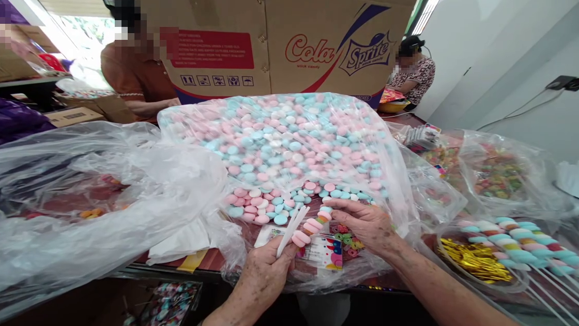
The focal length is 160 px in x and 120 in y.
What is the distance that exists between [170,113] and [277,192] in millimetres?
305

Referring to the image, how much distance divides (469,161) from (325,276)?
0.54 metres

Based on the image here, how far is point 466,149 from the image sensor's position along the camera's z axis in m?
0.45

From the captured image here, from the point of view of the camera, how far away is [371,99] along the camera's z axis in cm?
60.4

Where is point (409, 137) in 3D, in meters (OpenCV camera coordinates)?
(0.390, -0.108, 0.522)

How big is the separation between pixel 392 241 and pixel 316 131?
0.30 metres

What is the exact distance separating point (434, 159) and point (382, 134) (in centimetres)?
27.2

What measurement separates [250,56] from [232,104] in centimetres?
22.2

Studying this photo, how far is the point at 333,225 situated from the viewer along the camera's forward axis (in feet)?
1.09

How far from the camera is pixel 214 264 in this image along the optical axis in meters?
0.27

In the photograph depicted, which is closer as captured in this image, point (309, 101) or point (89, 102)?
point (309, 101)

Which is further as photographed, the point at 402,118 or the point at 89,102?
the point at 89,102

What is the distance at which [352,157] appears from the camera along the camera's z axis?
39.2 cm

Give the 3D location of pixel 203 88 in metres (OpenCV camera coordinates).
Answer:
(-0.245, -0.281, 0.484)

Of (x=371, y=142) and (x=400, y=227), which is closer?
(x=400, y=227)

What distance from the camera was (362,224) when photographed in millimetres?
232

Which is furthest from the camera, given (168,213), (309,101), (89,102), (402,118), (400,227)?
(89,102)

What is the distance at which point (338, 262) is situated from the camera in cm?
26.1

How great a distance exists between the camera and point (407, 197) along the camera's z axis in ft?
0.97

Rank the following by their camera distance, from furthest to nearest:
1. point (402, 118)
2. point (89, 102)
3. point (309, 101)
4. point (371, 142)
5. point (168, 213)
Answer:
point (89, 102) > point (402, 118) > point (309, 101) > point (371, 142) > point (168, 213)

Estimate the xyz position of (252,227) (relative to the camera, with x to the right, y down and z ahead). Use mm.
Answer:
(-73, 174, 322)

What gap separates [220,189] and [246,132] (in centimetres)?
16.9

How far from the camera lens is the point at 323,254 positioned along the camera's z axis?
0.28 metres
